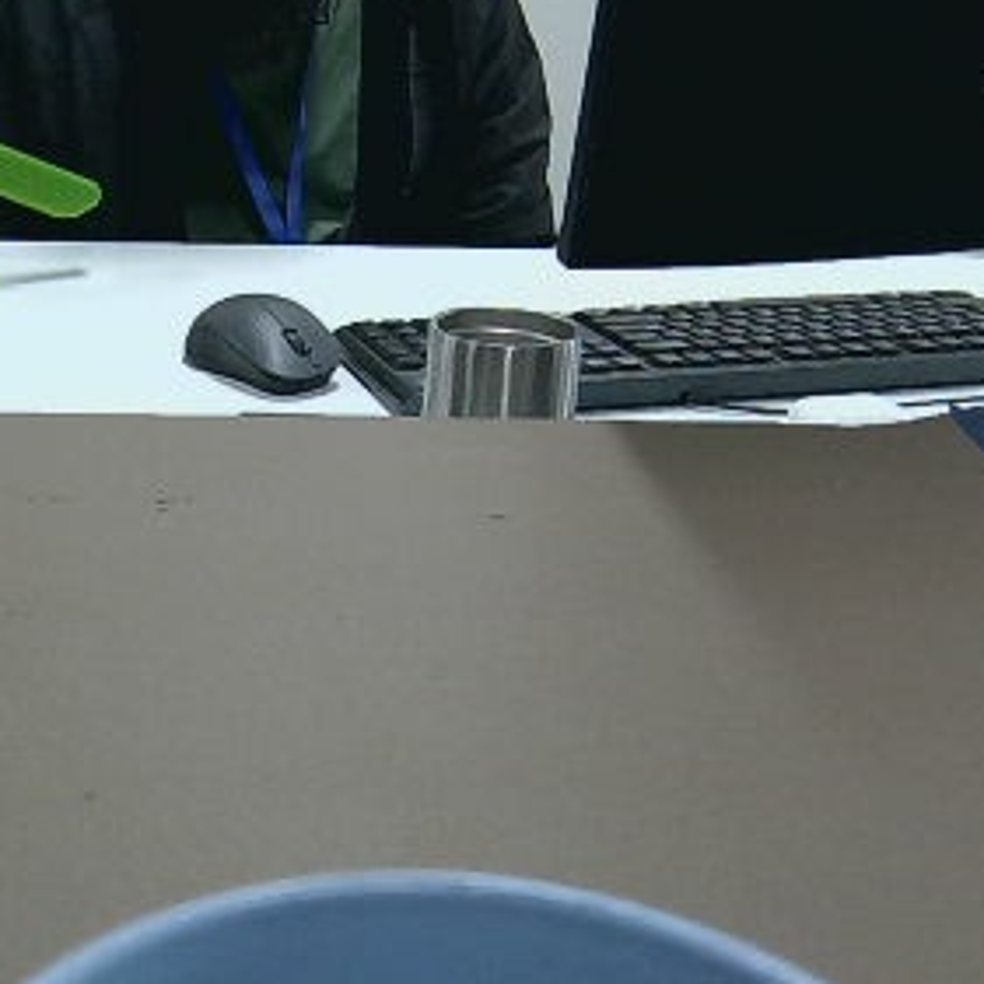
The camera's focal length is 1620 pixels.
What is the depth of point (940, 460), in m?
0.544
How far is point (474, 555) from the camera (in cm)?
46.5
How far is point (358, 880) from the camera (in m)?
0.161
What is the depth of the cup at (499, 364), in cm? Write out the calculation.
True size ~ 5.4 cm
Endpoints: (428, 364), (576, 364)
Size in the image = 576 - 428 = 148 px
Distance from the camera = focal length * true size / size in the image = 1620 * 5.4 / 148 = 59.1 cm
